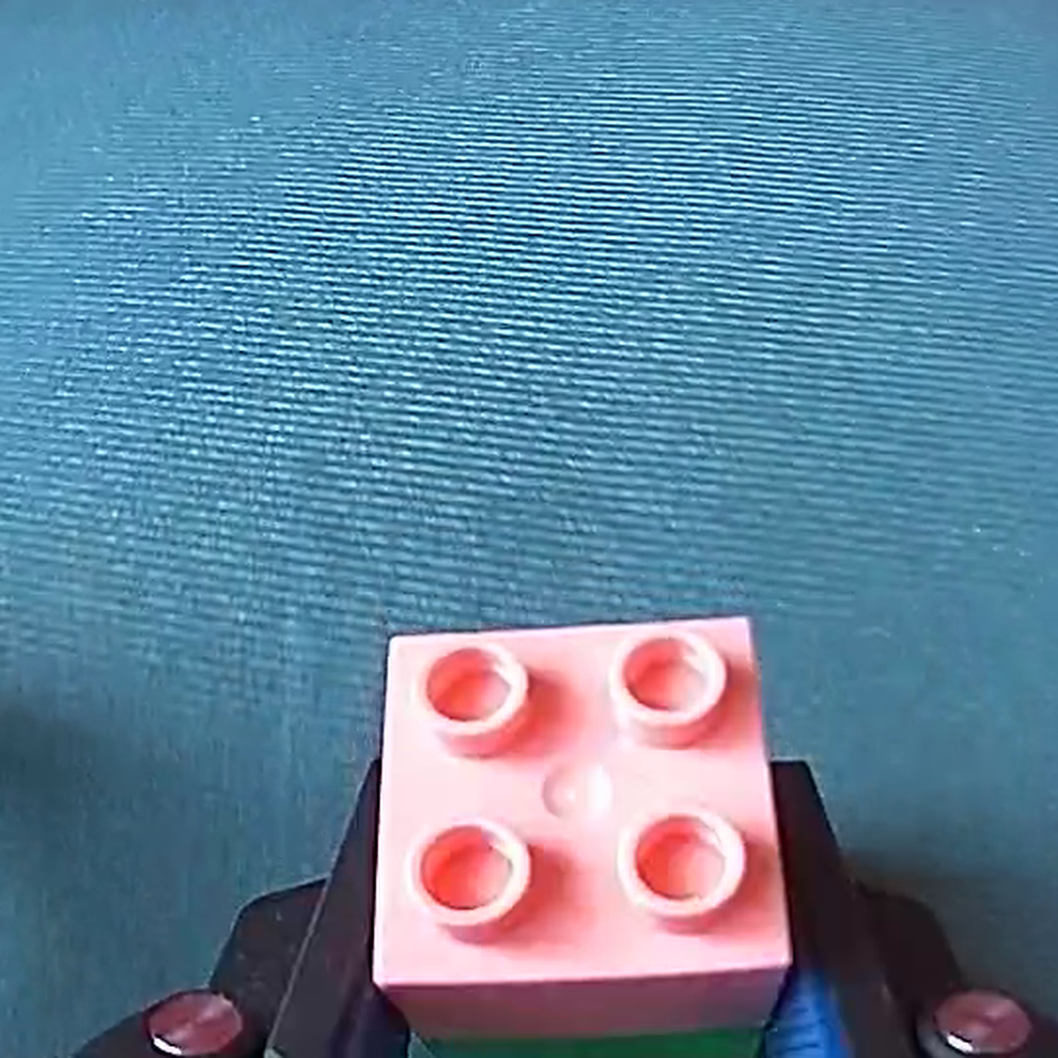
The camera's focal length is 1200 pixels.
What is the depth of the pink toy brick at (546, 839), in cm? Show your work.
True size ≈ 3.1 cm
Edges: (378, 839), (780, 839)
Apparent size = 780 - 378 = 402 px
Distance = focal length × true size / apparent size = 1200 × 3.1 / 402 = 9.3 cm
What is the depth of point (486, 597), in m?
0.16
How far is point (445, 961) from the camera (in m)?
0.08
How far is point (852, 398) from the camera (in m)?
0.18
